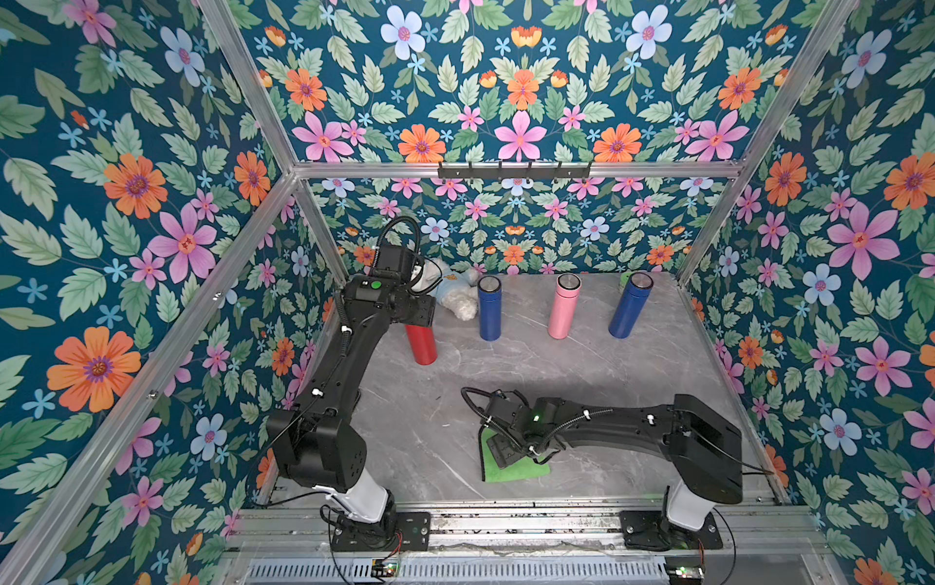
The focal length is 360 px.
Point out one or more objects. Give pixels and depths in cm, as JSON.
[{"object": "pink thermos", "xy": [564, 303], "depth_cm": 95.0}, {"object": "blue thermos", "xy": [631, 303], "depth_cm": 97.7}, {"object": "dark blue thermos", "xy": [490, 303], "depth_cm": 94.8}]
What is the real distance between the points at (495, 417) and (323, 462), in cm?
29.0
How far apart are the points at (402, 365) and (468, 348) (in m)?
0.194
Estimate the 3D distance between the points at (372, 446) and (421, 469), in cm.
13.8
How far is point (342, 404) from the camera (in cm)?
46.0
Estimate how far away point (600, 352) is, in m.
1.046
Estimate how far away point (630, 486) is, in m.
0.814
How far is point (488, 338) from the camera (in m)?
1.065
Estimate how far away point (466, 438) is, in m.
0.883
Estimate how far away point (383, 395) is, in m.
0.962
